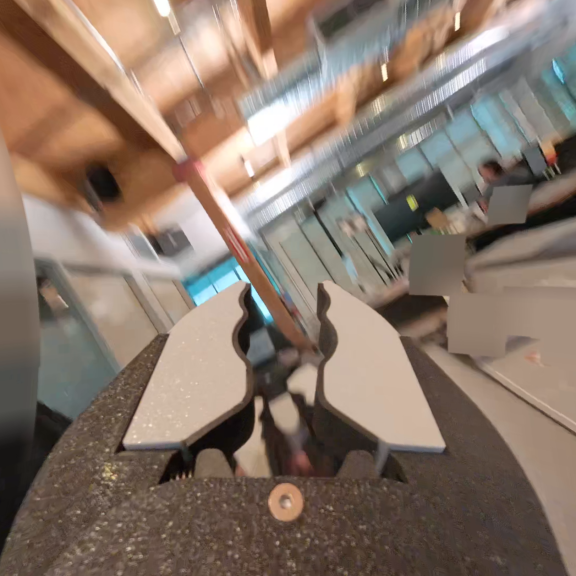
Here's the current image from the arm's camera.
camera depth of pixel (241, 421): 6.9 centimetres
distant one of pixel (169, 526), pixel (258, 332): pixel (258, 332)
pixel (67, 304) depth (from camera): 253.6 centimetres
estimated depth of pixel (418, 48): 455.7 centimetres
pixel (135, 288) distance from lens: 349.6 centimetres
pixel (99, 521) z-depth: 4.7 centimetres
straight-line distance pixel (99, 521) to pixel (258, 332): 22.4 centimetres
